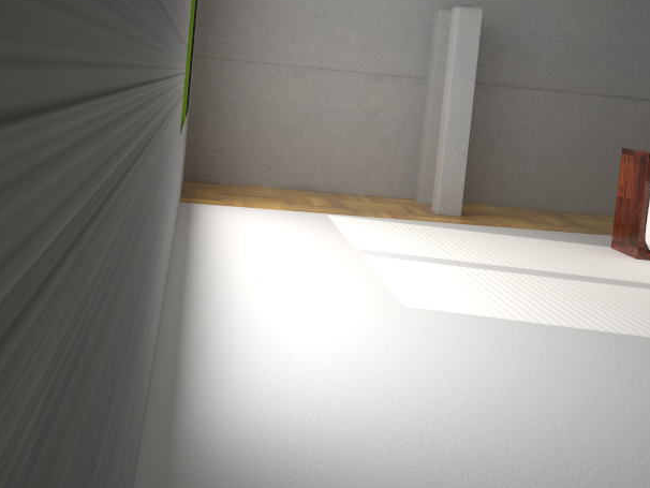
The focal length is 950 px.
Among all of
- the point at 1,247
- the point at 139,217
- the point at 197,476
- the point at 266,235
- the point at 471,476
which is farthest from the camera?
the point at 266,235

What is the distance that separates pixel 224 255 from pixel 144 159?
3729mm

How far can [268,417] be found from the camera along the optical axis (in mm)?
2828

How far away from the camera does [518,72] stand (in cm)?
851

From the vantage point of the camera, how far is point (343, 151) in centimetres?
844

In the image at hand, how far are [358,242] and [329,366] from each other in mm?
2631

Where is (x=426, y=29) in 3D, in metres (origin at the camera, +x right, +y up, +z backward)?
(0.91, 1.91, -8.33)

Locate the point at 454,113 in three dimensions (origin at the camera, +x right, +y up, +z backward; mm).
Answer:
(1035, 1046, -7534)

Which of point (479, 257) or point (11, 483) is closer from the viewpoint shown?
point (11, 483)

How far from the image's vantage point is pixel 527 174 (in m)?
8.70

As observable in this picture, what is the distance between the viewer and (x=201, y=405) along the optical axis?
287cm

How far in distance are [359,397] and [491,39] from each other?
19.6ft

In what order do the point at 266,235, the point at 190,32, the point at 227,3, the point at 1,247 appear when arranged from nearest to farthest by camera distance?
the point at 1,247
the point at 190,32
the point at 266,235
the point at 227,3

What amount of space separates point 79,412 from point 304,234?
5298 millimetres

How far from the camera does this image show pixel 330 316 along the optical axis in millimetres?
4063

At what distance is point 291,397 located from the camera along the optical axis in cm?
302

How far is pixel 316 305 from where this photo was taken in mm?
4246

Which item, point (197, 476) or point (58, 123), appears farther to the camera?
point (197, 476)

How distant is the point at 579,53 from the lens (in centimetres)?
855

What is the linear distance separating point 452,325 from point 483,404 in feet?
3.29

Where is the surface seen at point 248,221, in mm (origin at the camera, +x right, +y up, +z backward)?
(-515, 154, -6383)

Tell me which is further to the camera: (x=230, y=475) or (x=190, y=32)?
(x=190, y=32)

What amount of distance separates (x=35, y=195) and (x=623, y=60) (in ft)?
28.9
